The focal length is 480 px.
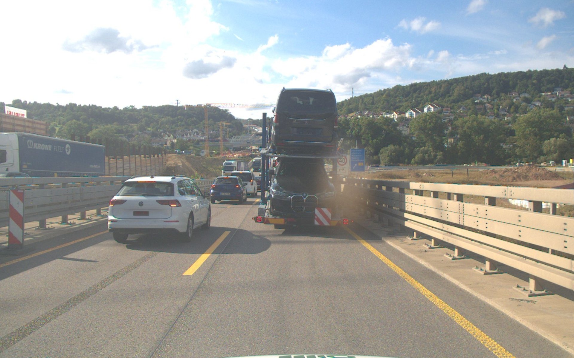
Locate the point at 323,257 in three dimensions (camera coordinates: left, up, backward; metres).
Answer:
(-0.61, -1.47, -9.14)

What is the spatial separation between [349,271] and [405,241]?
3529 millimetres

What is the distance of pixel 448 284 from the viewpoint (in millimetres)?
6934

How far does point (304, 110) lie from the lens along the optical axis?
12949mm

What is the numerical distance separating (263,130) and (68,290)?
1016cm

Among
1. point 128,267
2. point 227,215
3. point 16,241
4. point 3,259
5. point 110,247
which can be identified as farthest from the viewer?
point 227,215

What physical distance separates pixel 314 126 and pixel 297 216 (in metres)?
2.67

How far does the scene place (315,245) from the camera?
1086 centimetres

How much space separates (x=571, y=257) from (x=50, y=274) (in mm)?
7114

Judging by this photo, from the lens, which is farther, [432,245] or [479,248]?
[432,245]

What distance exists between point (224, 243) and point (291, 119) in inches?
152

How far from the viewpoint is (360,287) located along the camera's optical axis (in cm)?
671

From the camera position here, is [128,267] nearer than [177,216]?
Yes

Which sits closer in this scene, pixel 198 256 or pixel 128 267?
pixel 128 267

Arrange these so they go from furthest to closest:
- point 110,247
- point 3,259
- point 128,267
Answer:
point 110,247, point 3,259, point 128,267

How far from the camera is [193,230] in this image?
11296 mm

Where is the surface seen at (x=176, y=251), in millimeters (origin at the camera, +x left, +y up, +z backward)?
(2324, -1457, -9737)

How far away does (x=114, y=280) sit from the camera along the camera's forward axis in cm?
694

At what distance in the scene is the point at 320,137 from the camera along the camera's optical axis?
13.1 metres

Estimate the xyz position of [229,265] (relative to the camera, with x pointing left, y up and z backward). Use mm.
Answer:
(1079, -1468, -8328)

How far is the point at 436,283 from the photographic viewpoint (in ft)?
23.6

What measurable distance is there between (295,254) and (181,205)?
273 centimetres

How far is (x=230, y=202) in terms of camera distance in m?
27.3
